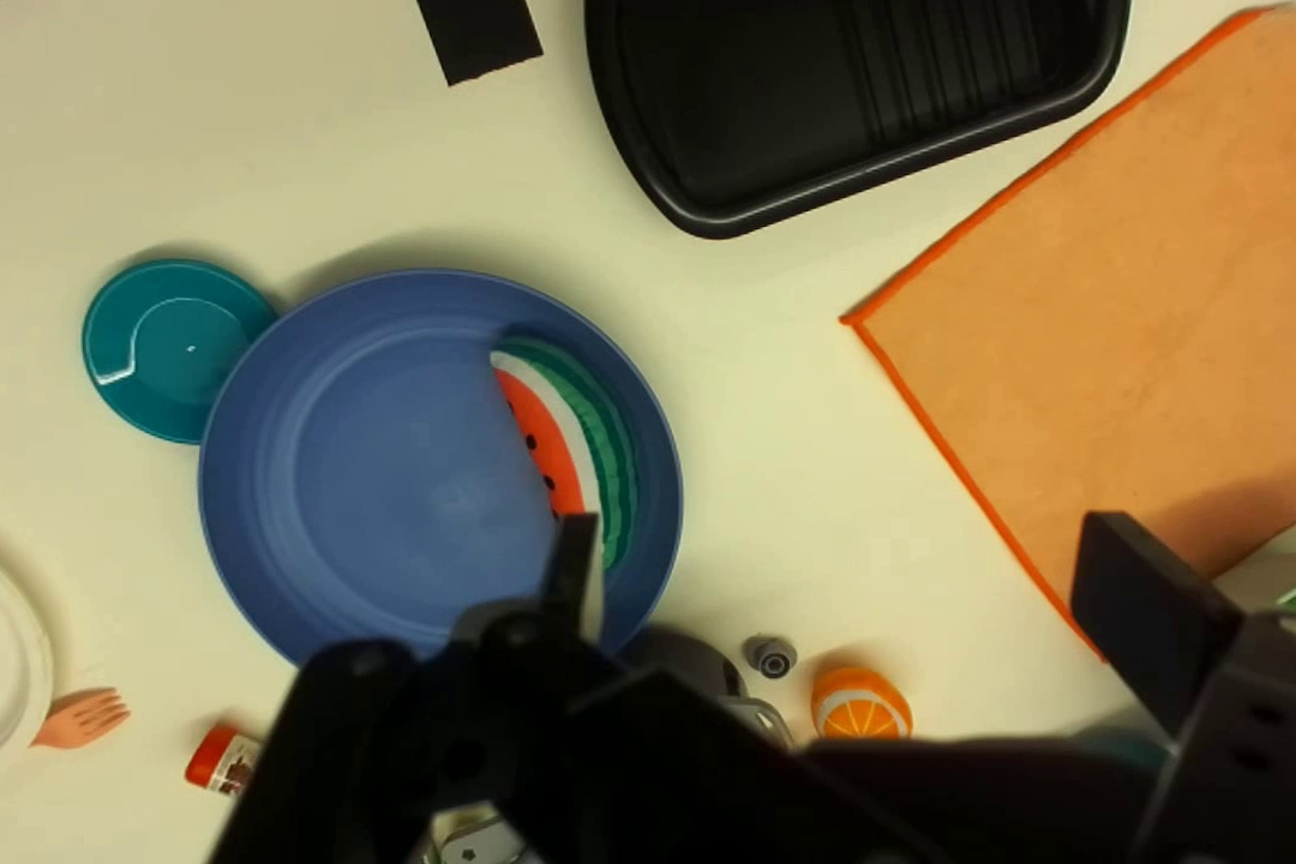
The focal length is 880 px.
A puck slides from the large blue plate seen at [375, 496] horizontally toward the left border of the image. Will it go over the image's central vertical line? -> no
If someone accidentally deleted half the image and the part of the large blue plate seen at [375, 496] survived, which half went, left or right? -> right
